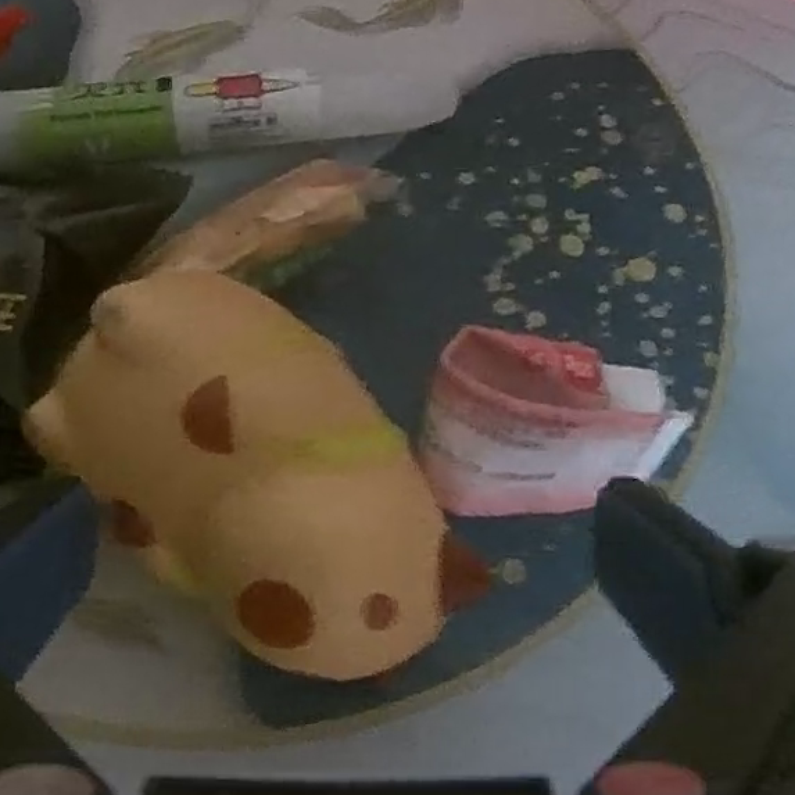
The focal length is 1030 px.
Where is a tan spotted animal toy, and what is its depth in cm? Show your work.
Location: (236, 454)
Endpoints: (96, 307), (426, 645)
Apparent size = sqrt((426 - 96)^2 + (645 - 307)^2) = 472 px
Physical size ≈ 7.3 cm
Distance = focal length * physical size / apparent size = 1030 * 7.3 / 472 = 15.9 cm
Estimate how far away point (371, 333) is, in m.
0.215
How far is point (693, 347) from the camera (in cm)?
21.5
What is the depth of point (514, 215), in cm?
23.5
